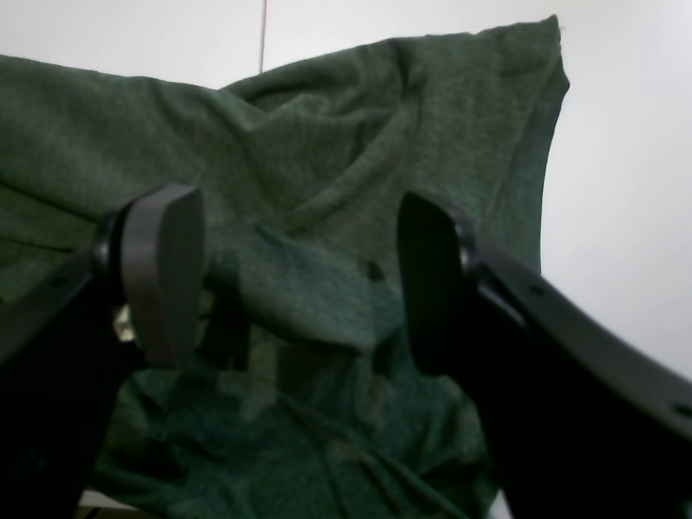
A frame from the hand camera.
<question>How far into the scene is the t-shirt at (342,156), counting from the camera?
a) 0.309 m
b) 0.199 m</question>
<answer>b) 0.199 m</answer>
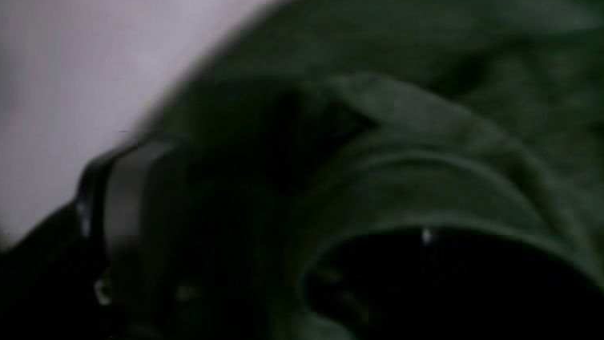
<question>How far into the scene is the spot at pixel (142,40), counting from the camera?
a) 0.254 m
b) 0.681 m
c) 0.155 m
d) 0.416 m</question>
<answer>c) 0.155 m</answer>
